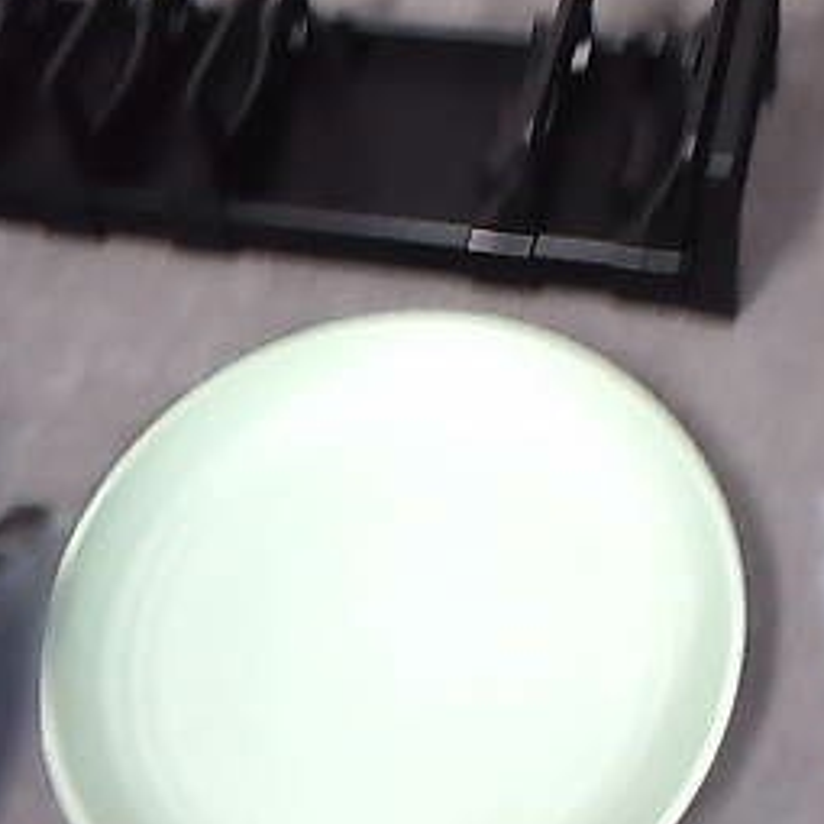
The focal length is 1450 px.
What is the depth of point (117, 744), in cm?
42.1
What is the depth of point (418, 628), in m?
0.43
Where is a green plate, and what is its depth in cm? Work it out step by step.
Location: (399, 618)
Edge pixels: (44, 741), (736, 541)
Span in the image = sqrt((736 - 44)**2 + (741 - 541)**2) = 720 px
True span ~ 20.9 cm
Depth = focal length * true span / span in the image = 1450 * 20.9 / 720 = 42.1 cm
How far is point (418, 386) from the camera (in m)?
0.48
